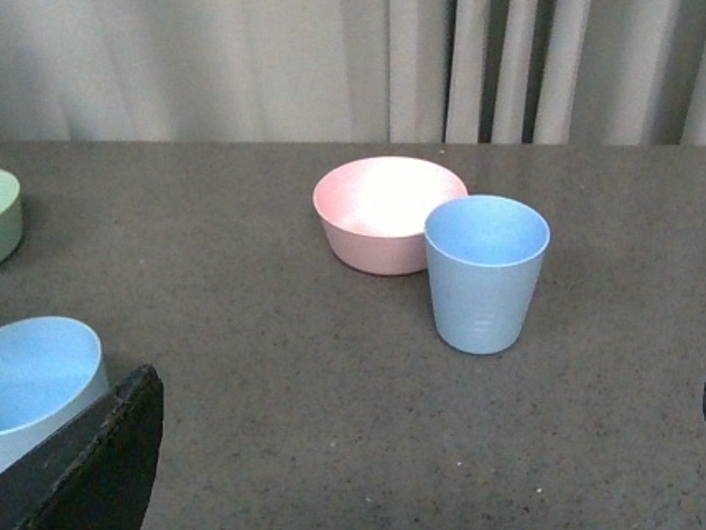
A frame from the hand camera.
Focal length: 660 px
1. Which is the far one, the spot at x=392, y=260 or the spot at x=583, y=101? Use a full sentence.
Comparing how far the spot at x=392, y=260 and the spot at x=583, y=101 are from the camera, the farther is the spot at x=583, y=101.
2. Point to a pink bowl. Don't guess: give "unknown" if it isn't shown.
x=390, y=209
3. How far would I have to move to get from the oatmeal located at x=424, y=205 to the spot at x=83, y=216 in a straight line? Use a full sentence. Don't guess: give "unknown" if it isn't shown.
unknown
